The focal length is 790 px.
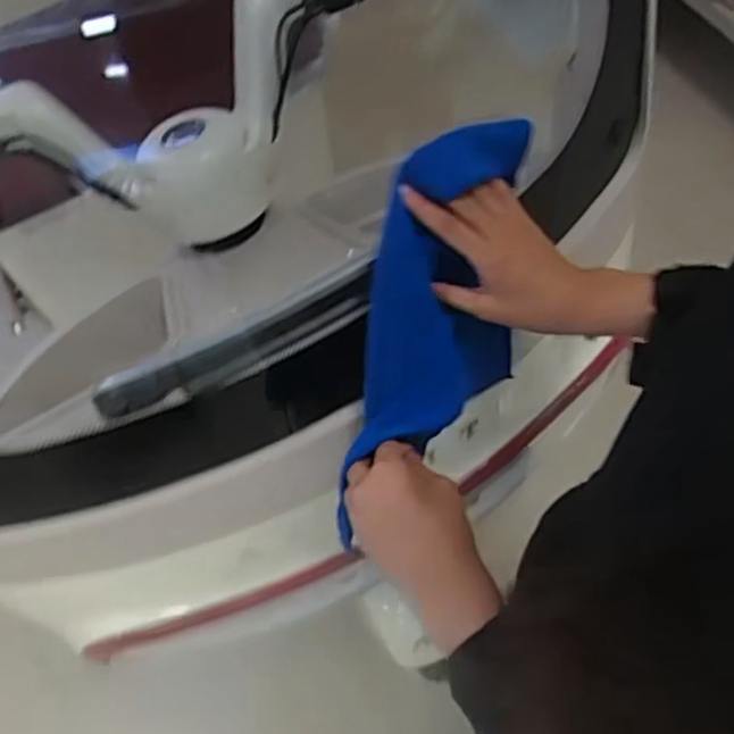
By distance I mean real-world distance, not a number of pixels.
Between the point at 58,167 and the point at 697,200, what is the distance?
1.647 m

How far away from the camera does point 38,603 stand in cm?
70.1

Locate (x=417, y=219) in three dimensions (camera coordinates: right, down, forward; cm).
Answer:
(3.5, -10.3, 55.1)

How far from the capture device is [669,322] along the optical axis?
59.7cm

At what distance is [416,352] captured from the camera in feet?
1.992

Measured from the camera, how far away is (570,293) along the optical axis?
0.573 meters

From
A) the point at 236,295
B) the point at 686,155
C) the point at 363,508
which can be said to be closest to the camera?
the point at 363,508

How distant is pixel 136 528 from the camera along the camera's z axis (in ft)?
2.144

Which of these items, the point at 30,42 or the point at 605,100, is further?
the point at 30,42

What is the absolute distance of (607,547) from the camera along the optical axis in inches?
24.83

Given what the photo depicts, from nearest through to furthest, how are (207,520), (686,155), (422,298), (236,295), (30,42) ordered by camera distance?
(422,298) < (207,520) < (236,295) < (30,42) < (686,155)

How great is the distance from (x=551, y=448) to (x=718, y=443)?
0.337 meters

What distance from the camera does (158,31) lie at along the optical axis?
54.42 inches

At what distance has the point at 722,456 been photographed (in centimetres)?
61.9

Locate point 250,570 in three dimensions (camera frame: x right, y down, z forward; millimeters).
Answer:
(-108, 189, 729)

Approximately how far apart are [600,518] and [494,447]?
0.190m

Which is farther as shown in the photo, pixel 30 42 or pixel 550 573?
pixel 30 42

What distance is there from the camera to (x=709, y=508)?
2.046 feet

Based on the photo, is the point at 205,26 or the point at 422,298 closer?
the point at 422,298

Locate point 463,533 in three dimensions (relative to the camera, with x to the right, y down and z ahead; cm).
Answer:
(6.1, 10.6, 50.2)

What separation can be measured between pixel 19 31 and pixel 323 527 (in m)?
1.089

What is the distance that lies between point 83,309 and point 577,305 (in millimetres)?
1023

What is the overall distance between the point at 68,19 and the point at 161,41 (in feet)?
0.519
